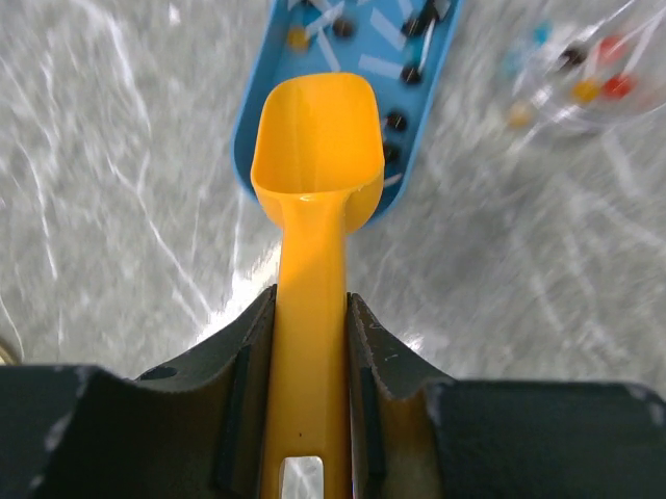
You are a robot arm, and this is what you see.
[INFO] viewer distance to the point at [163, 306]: 0.28 m
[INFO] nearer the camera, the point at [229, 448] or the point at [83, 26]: the point at [229, 448]
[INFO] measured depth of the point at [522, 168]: 0.26 m
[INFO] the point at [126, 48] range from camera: 0.27 m
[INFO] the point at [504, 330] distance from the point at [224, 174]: 0.21 m
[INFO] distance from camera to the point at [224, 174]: 0.27 m
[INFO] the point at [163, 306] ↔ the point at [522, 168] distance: 0.26 m
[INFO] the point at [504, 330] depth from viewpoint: 0.27 m
